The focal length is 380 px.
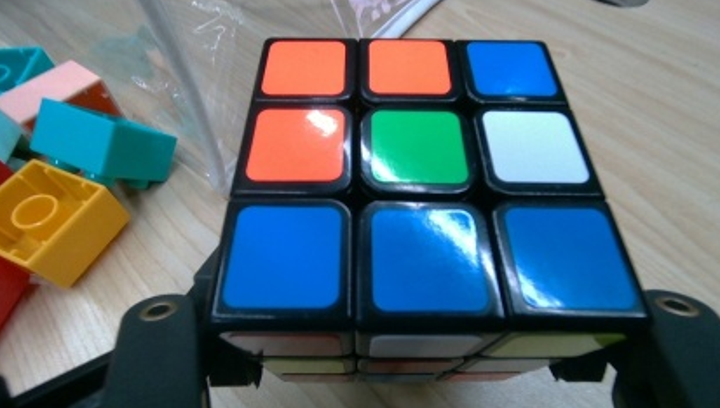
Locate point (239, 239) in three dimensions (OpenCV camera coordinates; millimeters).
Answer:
(-18, 5, 58)

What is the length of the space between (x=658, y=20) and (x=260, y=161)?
0.291m

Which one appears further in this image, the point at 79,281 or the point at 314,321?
the point at 79,281

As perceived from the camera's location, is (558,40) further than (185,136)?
Yes

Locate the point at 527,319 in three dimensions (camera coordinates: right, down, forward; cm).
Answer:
(2.2, 1.5, 5.0)

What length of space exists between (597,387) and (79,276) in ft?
0.560

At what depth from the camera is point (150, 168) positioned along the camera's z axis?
0.146 metres

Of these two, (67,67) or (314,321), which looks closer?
(314,321)

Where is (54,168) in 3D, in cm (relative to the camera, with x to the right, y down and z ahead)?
(-10.5, -1.2, 13.0)

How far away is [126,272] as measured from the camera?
13.3 cm

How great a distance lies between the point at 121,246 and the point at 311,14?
0.169 metres

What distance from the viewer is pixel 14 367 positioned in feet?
0.377

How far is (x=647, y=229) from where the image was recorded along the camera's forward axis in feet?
0.488

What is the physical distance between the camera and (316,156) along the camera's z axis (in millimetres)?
67

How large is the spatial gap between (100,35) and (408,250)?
0.241 metres

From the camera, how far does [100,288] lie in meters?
0.129

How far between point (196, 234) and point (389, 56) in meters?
0.101

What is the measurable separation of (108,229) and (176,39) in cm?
7.4

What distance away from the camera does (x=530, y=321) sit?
0.166ft

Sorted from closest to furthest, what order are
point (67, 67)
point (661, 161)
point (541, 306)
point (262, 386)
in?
point (541, 306)
point (262, 386)
point (67, 67)
point (661, 161)

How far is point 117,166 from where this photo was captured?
5.20 inches

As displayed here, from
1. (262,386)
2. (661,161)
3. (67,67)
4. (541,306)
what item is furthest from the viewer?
(661,161)

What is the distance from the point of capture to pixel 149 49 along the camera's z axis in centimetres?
20.6
